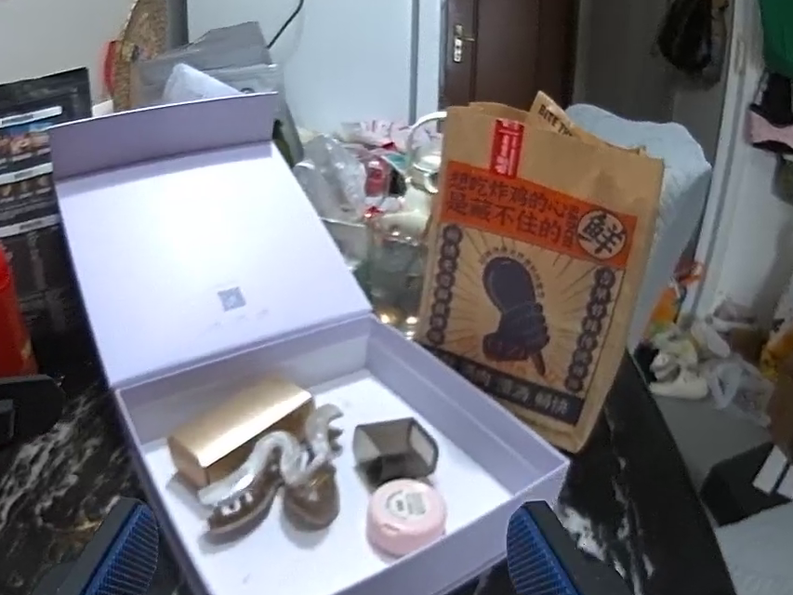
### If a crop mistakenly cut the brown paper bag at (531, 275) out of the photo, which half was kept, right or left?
left

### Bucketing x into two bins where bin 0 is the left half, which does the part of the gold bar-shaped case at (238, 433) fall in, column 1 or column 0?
column 0

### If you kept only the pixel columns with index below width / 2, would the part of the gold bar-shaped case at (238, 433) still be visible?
yes

